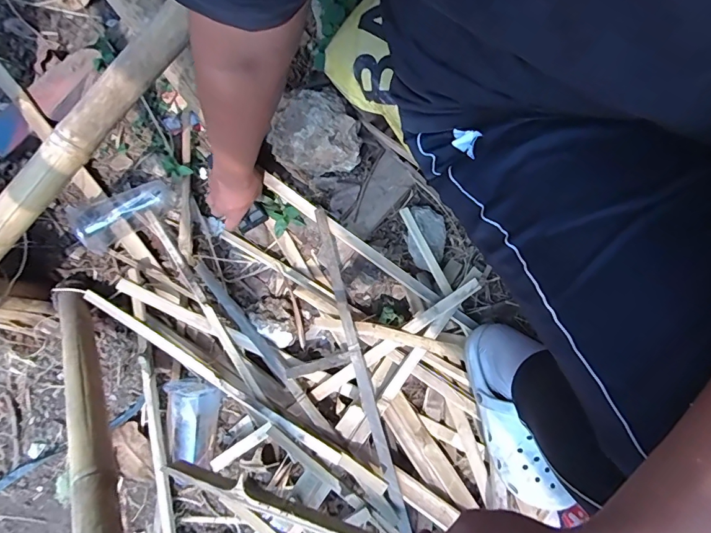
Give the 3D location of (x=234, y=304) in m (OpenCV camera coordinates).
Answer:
(-0.206, 0.065, 0.740)

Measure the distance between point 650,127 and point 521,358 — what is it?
0.305 metres

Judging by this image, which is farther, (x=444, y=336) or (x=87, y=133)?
(x=444, y=336)

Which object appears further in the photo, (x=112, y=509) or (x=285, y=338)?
(x=285, y=338)

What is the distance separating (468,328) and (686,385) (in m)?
0.474

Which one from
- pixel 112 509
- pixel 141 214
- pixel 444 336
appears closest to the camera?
pixel 112 509

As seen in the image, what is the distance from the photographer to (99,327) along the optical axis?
77.7cm

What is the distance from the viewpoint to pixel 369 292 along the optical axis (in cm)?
75.8

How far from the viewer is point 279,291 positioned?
0.773 meters

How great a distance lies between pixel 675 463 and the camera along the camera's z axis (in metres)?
0.184

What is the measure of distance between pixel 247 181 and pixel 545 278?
43.5 cm

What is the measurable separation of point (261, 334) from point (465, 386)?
0.348 metres

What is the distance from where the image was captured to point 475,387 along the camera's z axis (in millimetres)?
633

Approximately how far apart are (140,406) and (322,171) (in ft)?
1.656

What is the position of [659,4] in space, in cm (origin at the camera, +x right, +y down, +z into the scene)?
(13.8, -12.0, 18.6)

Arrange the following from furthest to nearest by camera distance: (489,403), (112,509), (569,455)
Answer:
(489,403), (112,509), (569,455)

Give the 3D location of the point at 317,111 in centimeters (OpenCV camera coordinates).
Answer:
(-5.9, -24.5, 67.6)

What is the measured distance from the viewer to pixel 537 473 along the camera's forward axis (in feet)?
1.905

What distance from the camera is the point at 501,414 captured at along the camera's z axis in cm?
59.6

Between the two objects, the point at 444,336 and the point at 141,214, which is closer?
the point at 444,336

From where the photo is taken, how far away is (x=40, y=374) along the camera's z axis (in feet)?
2.505

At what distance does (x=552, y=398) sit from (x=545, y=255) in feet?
0.817

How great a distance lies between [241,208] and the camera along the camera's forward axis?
26.13 inches
